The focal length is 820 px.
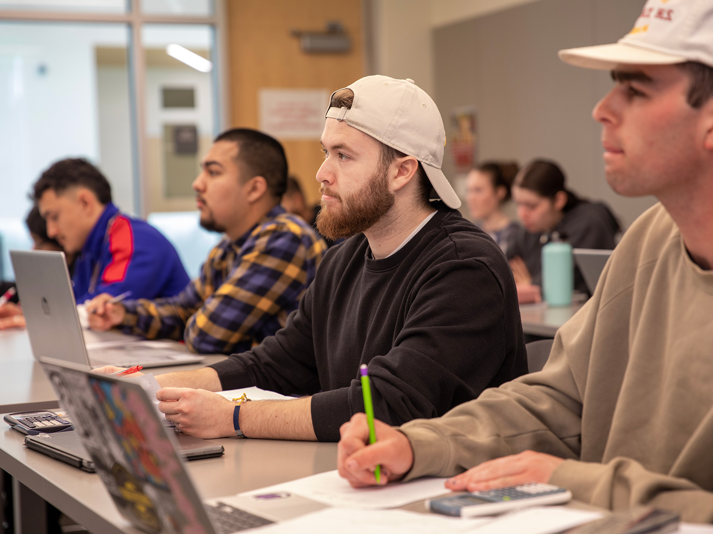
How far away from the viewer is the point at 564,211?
398 cm

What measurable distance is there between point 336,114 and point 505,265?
1.45 feet

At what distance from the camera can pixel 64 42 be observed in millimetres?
5530

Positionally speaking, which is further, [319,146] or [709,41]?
[319,146]

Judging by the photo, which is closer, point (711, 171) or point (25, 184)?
point (711, 171)

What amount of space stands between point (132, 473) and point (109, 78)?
529 cm

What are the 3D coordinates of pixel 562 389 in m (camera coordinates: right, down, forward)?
(0.30, 0.18, 1.19)

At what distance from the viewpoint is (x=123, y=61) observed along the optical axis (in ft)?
18.7

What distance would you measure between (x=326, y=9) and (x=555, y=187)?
2.96 metres

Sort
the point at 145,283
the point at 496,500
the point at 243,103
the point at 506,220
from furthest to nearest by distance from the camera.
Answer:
the point at 243,103 > the point at 506,220 > the point at 145,283 > the point at 496,500

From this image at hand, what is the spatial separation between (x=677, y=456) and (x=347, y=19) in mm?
5565

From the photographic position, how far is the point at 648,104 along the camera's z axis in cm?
100

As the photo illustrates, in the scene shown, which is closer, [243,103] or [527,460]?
[527,460]

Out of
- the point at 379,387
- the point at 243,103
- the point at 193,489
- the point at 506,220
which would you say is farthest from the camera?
the point at 243,103

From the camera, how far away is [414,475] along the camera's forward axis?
1.03 m

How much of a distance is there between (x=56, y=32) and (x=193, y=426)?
16.1 feet

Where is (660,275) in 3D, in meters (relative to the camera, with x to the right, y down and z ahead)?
(0.41, 0.01, 1.09)

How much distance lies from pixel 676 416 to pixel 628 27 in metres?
3.88

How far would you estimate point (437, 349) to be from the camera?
1365mm

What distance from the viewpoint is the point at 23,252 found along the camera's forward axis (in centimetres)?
211

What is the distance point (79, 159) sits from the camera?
3.37 meters

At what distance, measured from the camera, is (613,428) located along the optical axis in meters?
1.10

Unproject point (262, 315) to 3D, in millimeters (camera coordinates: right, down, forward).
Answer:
(-263, 134, 2269)
